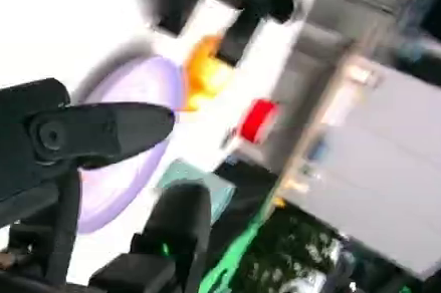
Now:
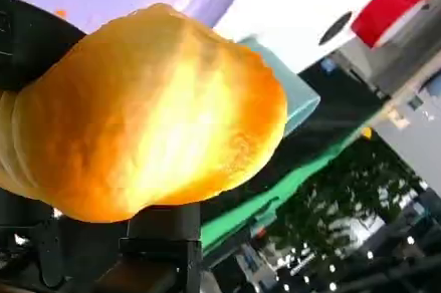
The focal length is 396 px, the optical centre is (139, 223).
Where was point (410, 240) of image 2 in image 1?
[352, 286]
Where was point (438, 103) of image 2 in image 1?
[323, 169]
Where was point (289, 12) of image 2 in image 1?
[197, 137]
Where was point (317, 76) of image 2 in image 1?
[227, 170]
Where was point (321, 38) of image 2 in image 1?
[222, 145]
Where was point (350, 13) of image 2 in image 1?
[233, 127]
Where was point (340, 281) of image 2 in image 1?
out of view
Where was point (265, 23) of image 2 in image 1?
[185, 147]
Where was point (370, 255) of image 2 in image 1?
out of view
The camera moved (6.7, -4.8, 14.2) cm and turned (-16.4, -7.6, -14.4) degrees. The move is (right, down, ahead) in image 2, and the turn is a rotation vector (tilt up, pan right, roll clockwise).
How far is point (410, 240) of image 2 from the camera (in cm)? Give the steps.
Same point in image 1: (352, 286)
Lens distortion: small
With the camera's turn undone = (352, 286) rotated by (16.4, 7.6, 14.4) degrees = (409, 234)
Shift in y = 234 - 240 = -6 px, too small to triangulate
Depth: about 418.2 cm
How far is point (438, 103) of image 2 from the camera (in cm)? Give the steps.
Same point in image 1: (323, 169)
Lens distortion: too large to triangulate
Depth: about 203.9 cm
